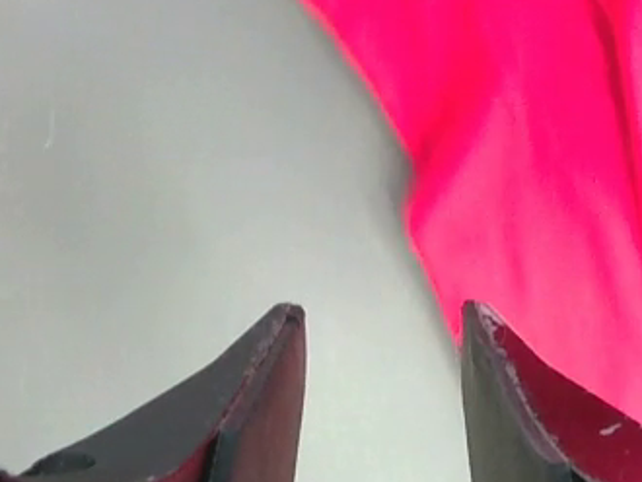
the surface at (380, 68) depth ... 10 inches.
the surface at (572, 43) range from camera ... 10 inches.
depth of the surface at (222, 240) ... 11 inches.
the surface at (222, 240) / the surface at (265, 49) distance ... 3 inches.
